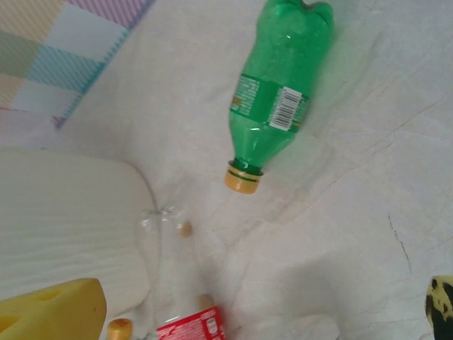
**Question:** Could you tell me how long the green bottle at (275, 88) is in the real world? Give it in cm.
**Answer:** Around 15.5 centimeters, longest side.

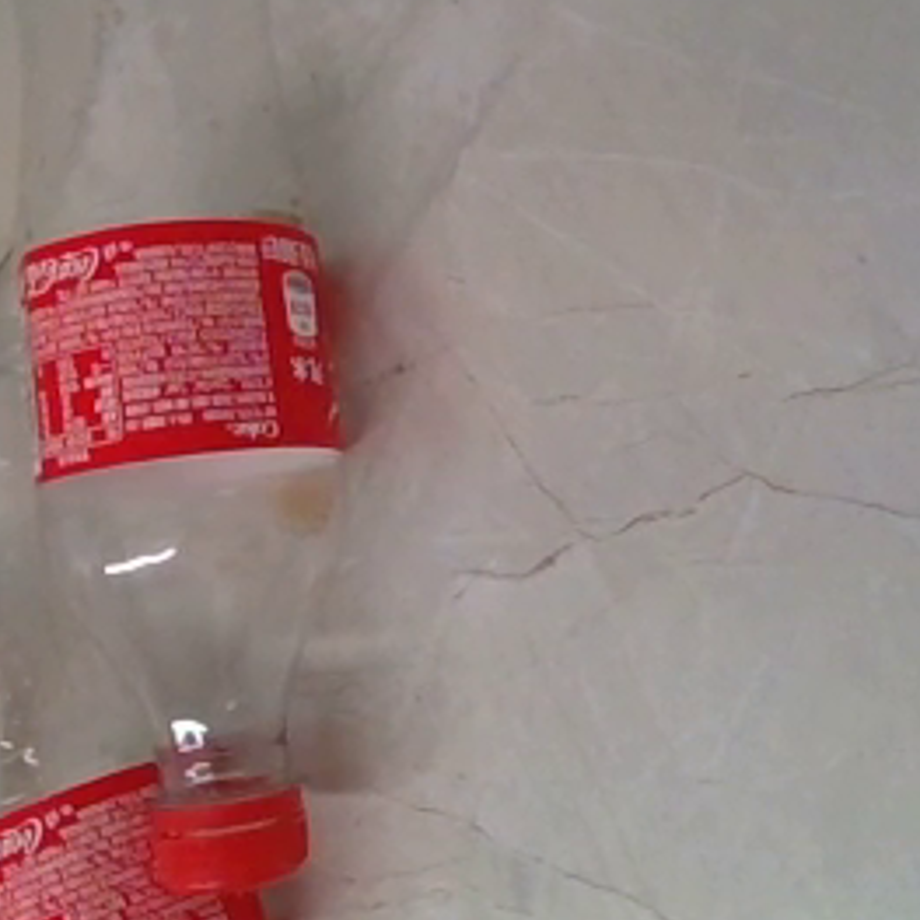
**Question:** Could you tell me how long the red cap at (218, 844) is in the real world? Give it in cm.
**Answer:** Around 2.9 centimeters, longest side.

